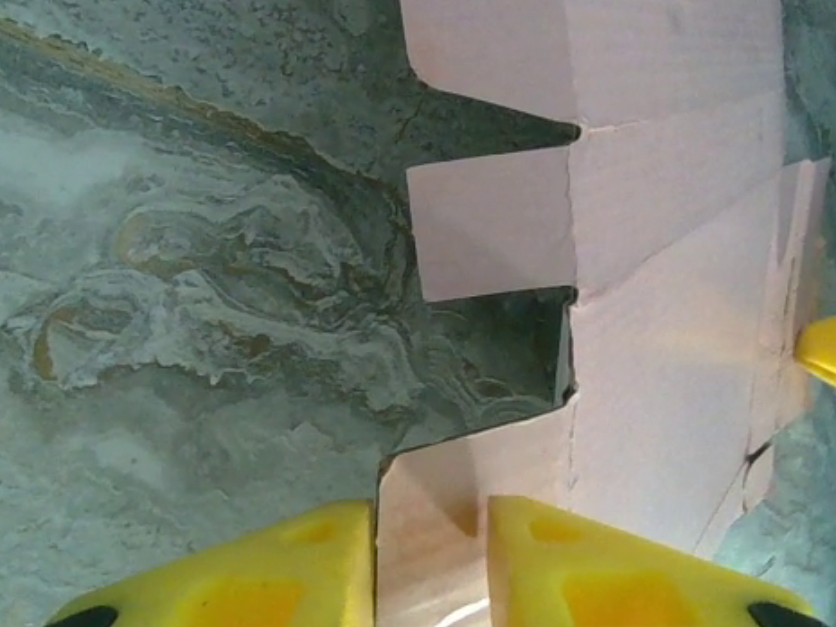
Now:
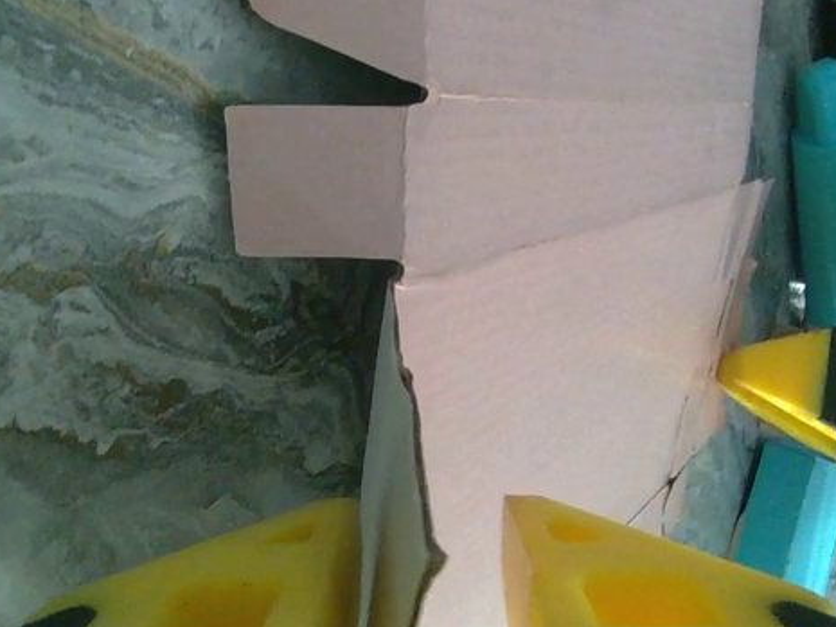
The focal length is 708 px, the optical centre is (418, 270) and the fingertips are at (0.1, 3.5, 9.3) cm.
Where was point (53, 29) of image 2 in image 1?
[160, 107]
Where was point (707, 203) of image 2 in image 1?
[763, 190]
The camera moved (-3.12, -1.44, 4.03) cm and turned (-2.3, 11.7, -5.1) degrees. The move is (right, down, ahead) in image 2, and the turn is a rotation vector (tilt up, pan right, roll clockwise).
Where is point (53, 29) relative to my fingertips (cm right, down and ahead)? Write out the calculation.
Same point in image 1: (160, 107)
Lens distortion: small
With the camera's turn undone = (160, 107) rotated by (2.3, -11.7, 5.1) degrees = (-4, 26)
Parallax in x = -4 − 53 = -57 px
Pixels from centre = -4 − 418 = -422 px
Depth = (focal length × move right − pixels from centre × move ahead) ÷ parallax = (708 × (-3.12) − (-422) × 4.03) ÷ (-57) = (-2208.96 − (-1700.66)) ÷ (-57) = -508.3 ÷ (-57) = 8.9 cm
Right of the camera = (x − centre x) × depth ÷ focal length = (53 − 418) × 8.9 ÷ 708 = -4.6 cm
Down from the camera = (y − centre y) × depth ÷ focal length = (29 − 270) × 8.9 ÷ 708 = -3.0 cm
Offset = (right, down, depth) − fingertips = (-4.6, -3.0, 8.9) − (0.1, 3.5, 9.3) = (-4.7, -6.5, -0.4) cm
Is that point where the fingertips would close? no
